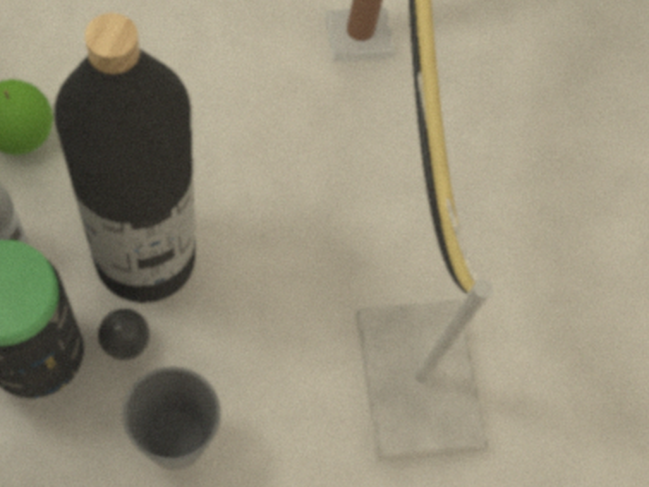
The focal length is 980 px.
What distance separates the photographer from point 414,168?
2.954 feet

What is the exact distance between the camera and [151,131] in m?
0.60

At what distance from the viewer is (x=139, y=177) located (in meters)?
0.62

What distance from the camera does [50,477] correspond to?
74.9cm

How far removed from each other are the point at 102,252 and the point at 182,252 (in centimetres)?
6.4

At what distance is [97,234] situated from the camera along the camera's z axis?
2.337ft

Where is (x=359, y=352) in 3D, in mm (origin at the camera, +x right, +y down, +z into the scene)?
(29, 92, 822)

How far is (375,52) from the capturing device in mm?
932

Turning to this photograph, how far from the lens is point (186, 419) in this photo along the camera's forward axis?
2.550 ft

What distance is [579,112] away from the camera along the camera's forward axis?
944 millimetres

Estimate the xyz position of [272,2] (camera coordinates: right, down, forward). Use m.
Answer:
(-0.051, -0.232, 0.960)

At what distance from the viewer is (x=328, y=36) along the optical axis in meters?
0.95

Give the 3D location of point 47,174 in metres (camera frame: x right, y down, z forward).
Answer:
(-0.246, -0.062, 0.859)
